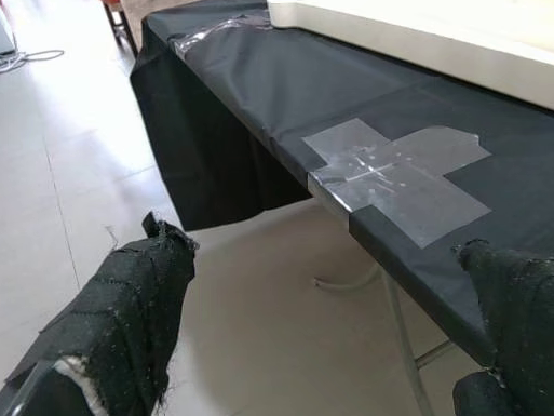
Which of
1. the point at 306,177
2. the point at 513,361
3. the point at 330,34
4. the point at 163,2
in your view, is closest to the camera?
the point at 513,361

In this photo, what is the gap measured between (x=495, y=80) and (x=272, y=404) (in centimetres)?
72.3

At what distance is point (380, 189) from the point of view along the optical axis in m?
0.281

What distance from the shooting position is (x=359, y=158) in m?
0.313

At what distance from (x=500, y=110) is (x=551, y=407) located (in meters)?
0.320

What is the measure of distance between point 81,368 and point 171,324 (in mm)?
28

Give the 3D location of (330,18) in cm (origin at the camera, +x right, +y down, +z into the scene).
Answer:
(6.3, -21.9, 50.2)

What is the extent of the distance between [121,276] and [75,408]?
0.076 ft

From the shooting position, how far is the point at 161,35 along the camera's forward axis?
67.8 cm

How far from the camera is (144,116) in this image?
0.875 m

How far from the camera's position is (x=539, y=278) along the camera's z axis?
0.075 m

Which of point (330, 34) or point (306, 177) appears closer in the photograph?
point (306, 177)

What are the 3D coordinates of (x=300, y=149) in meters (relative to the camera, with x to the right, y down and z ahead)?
(0.018, -0.045, 0.336)

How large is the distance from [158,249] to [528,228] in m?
0.215

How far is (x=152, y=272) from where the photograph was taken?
0.277ft

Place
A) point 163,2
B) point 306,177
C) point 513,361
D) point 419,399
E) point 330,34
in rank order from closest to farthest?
point 513,361, point 306,177, point 330,34, point 419,399, point 163,2

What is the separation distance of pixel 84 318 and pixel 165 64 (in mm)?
787

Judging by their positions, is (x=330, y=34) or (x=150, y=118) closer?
(x=330, y=34)

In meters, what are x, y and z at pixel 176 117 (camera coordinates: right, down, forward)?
(-0.194, -0.176, 0.860)

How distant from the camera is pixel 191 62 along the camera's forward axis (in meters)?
0.549

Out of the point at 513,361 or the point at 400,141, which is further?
the point at 400,141

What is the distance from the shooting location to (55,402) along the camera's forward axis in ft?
0.196

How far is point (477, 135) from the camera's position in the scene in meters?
0.314
